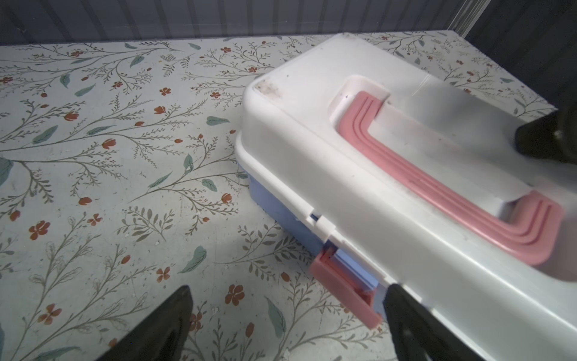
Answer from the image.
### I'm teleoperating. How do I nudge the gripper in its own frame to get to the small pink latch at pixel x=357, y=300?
right 4.5 cm, down 3.3 cm and forward 2.1 cm

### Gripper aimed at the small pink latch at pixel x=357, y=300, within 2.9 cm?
no

